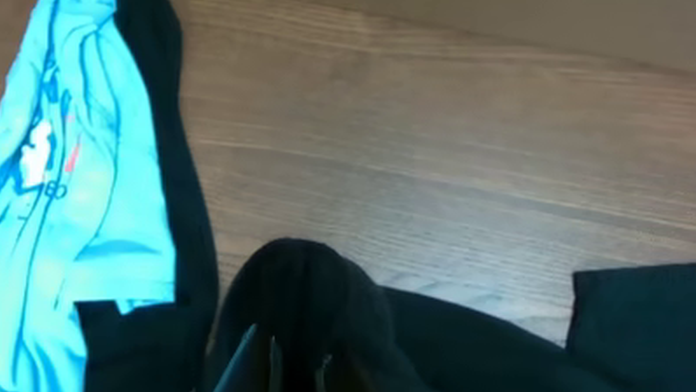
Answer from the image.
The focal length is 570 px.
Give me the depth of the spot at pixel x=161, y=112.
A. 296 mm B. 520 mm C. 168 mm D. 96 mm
B
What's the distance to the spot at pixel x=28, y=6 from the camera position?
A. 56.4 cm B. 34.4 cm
A
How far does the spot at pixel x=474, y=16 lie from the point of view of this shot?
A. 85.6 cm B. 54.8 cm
B
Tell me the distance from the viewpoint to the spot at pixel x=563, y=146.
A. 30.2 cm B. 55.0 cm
B
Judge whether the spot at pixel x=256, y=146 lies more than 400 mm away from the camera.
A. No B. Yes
B
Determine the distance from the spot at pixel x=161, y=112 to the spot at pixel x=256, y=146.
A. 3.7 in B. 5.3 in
A
